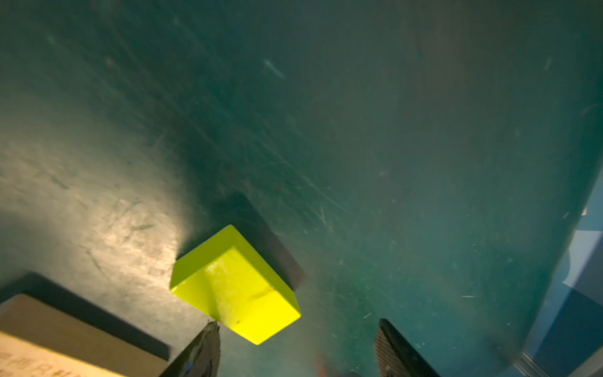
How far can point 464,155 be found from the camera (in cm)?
11.5

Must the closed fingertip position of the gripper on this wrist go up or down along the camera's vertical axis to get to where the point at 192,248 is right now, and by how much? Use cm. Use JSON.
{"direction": "up", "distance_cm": 3.0}

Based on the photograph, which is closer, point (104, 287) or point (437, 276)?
point (104, 287)

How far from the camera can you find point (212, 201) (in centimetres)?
8.3

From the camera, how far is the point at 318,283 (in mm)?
129

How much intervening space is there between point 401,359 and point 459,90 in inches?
4.15

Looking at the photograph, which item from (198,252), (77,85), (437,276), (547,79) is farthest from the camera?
(437,276)

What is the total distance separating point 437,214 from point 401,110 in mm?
76

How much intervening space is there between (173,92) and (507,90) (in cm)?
14.7

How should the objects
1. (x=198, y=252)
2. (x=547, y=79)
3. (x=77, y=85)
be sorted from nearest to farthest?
(x=77, y=85) → (x=198, y=252) → (x=547, y=79)

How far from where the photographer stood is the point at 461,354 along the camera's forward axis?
325 mm

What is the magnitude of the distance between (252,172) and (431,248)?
13.8cm

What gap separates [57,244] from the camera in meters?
0.073

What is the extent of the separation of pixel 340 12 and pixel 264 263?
9.3 centimetres

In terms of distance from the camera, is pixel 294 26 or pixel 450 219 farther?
pixel 450 219

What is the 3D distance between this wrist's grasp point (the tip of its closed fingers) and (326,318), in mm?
67

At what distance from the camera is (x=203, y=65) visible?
0.204 feet

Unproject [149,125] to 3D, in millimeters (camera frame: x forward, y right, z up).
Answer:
(66, -47, 20)

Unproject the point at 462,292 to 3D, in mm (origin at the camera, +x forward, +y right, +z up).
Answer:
(206, 160, -89)

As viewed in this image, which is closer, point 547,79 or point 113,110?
point 113,110

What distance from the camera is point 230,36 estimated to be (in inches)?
2.40

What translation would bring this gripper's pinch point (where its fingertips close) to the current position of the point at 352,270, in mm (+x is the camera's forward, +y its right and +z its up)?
(38, 34, 7)

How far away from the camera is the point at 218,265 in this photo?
7.9cm

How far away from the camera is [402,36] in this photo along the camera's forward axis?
7.6cm

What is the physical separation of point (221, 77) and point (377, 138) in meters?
0.066

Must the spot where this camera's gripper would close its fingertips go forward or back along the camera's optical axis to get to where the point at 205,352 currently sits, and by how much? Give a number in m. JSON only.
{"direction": "back", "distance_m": 0.019}

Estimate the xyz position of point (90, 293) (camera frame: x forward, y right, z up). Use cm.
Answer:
(8.6, -8.5, -3.7)
